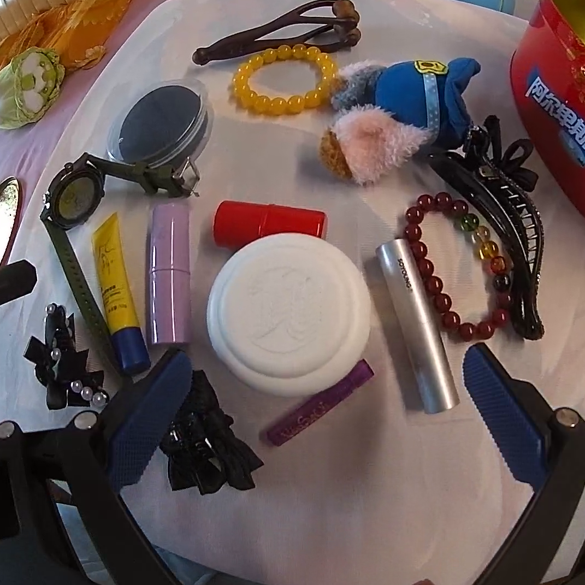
Query: If you swept your eyes up from the bottom edge of the picture, which of the plush toy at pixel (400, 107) or the silver tube would you come to first?
Result: The silver tube
Query: In a NumPy image array indexed as img[row, col] with row 0 at the top, is the row index of the plush toy smaller than that of the silver tube?
Result: Yes
